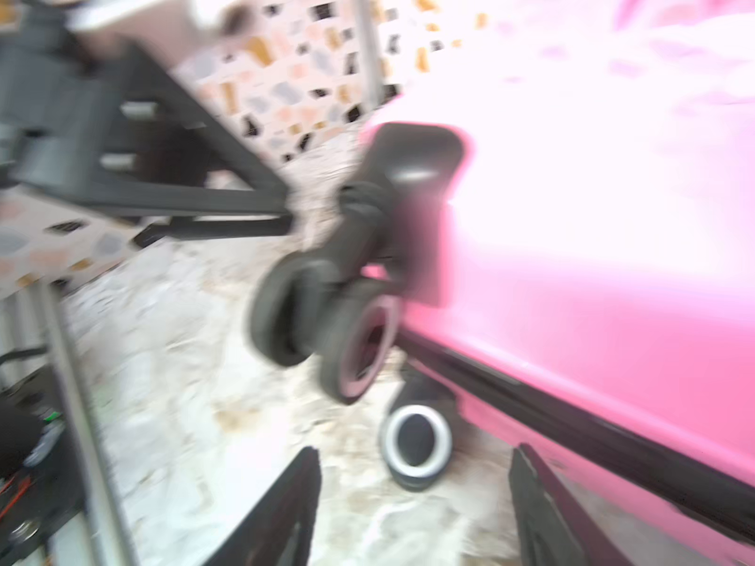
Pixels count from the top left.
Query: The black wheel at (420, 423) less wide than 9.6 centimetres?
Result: yes
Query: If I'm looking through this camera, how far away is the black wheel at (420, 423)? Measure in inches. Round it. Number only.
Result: 9
